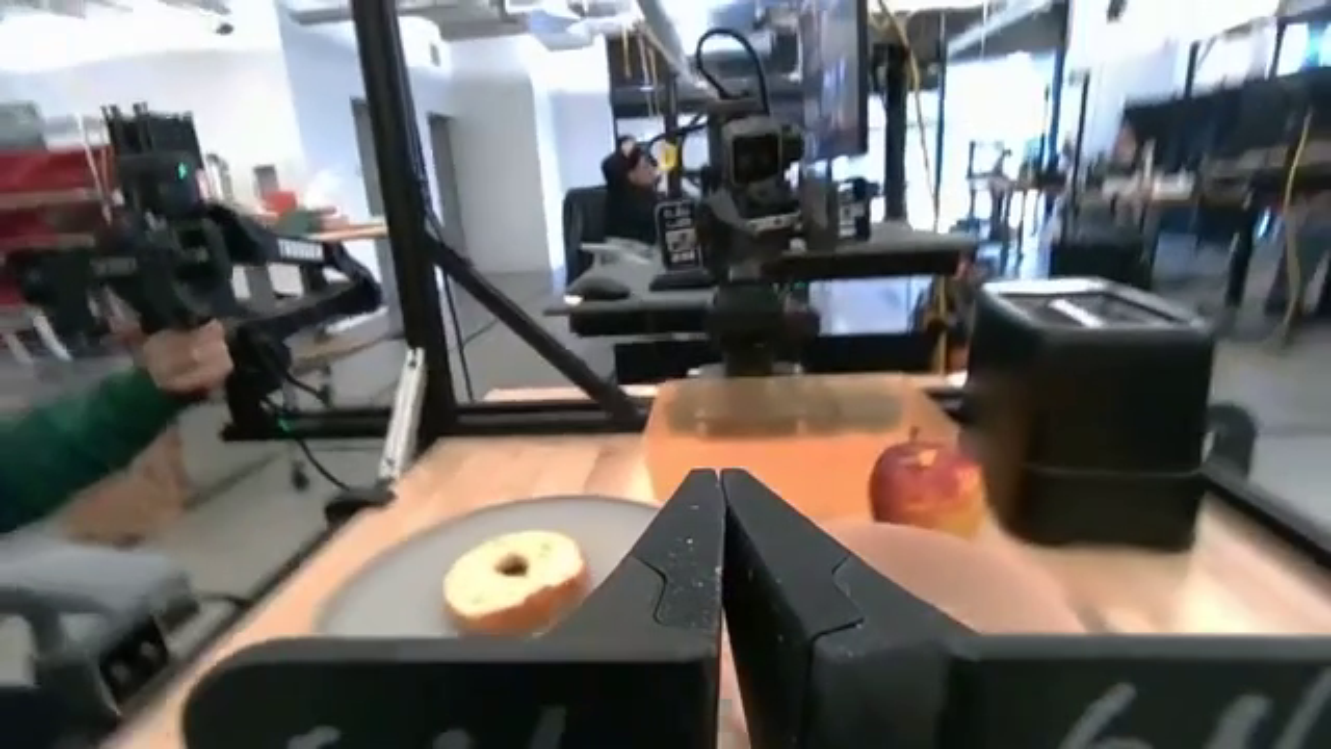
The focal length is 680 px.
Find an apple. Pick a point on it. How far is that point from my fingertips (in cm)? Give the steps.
Where the fingertips would meet: at (723, 492), depth ~ 10.9 cm
Apple: at (926, 481), depth ~ 43.9 cm
Ahead = object depth - fingertip depth = 43.9 - 10.9 = 33.0 cm
Right of the fingertips ~ 16.5 cm
Down from the fingertips ~ 4.9 cm
Total distance = sqrt(ahead**2 + right**2 + down**2) = sqrt(33.0**2 + 16.5**2 + 4.9**2) = 37.2 cm
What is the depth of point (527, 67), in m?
4.885
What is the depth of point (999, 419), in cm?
54.5
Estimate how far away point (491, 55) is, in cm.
487.3
